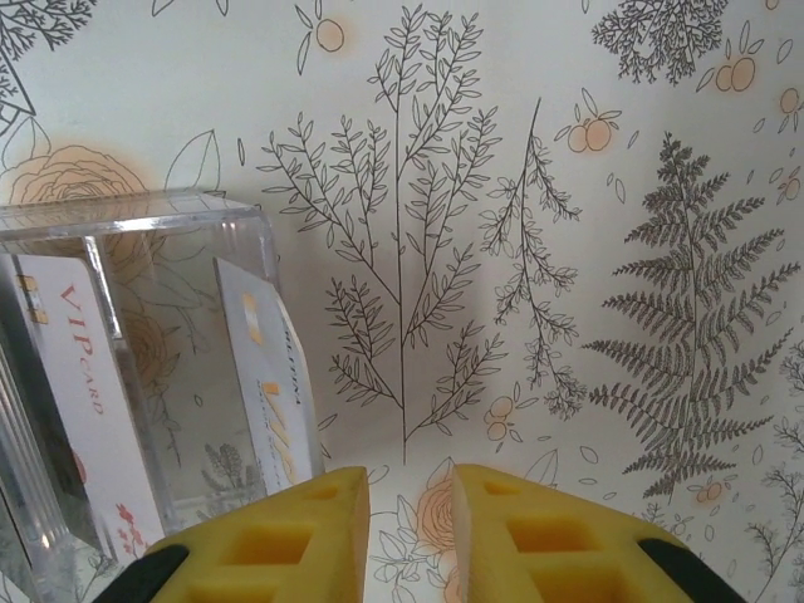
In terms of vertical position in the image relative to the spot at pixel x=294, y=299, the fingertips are further down.
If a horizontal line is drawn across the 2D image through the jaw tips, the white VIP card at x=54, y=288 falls above it.
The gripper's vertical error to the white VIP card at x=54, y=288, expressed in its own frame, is 3 cm up.
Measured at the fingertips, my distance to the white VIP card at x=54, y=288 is 8 cm.
